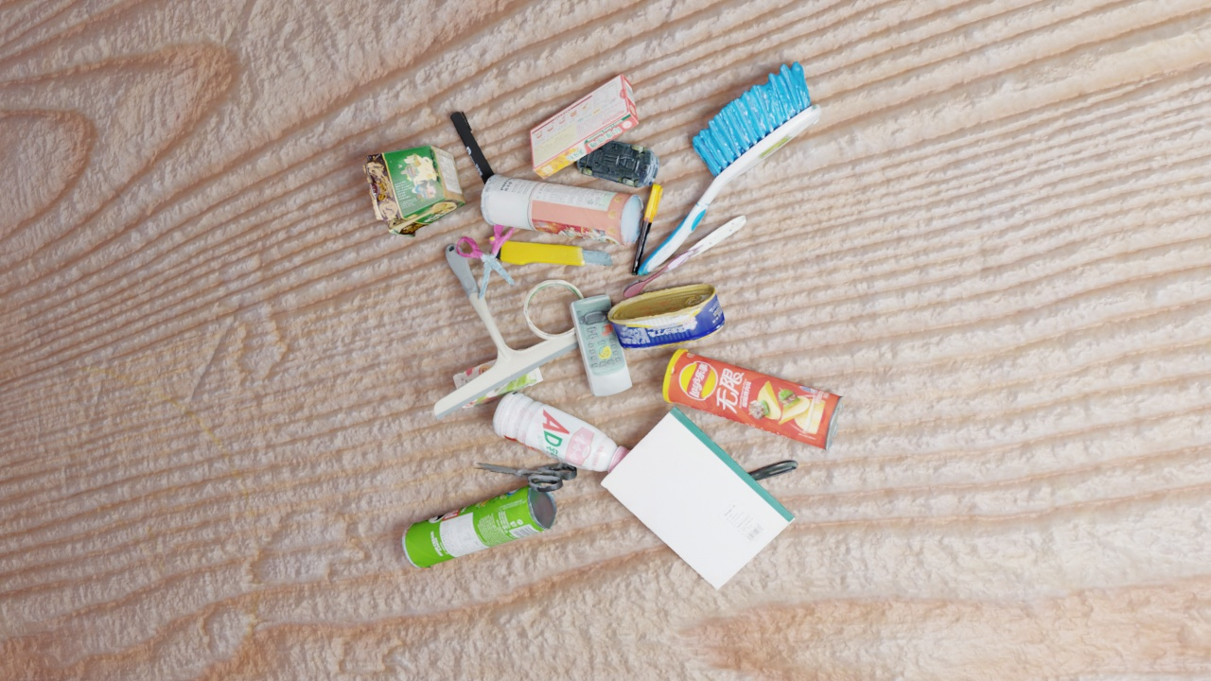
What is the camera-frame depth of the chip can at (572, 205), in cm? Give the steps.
Opposite edges: (481, 196), (640, 222)
Real span across the view ≈ 21.7 cm
Span in pixels = √((640 - 481)² + (222 - 196)²) = 161 px
Focal length ≈ 870 px
Depth = focal length × real span / span in pixels = 870 × 21.7 / 161 = 117.3 cm
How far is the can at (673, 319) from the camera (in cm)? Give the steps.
Opposite edges: (613, 328), (721, 306)
Real span across the view ≈ 14.1 cm
Span in pixels = √((721 - 613)² + (328 - 306)²) = 110 px
Depth = focal length × real span / span in pixels = 870 × 14.1 / 110 = 111.5 cm
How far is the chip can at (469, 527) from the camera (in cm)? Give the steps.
Opposite edges: (403, 552), (554, 501)
Real span across the view ≈ 23.0 cm
Span in pixels = √((554 - 403)² + (552 - 501)²) = 159 px
Depth = focal length × real span / span in pixels = 870 × 23.0 / 159 = 125.8 cm
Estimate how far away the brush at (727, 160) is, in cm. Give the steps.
Opposite edges: (637, 270), (816, 104)
Real span across the view ≈ 30.6 cm
Span in pixels = √((816 - 637)² + (270 - 104)²) = 244 px
Depth = focal length × real span / span in pixels = 870 × 30.6 / 244 = 109.1 cm
